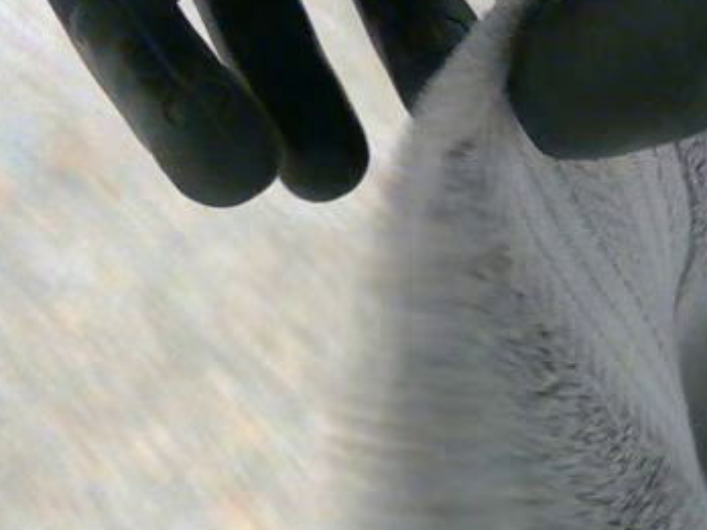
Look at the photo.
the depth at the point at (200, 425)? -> 0.542 m.
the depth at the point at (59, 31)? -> 0.551 m.
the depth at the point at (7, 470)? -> 0.525 m.
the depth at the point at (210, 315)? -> 0.549 m.
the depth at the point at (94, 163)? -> 0.546 m.
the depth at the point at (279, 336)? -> 0.553 m.
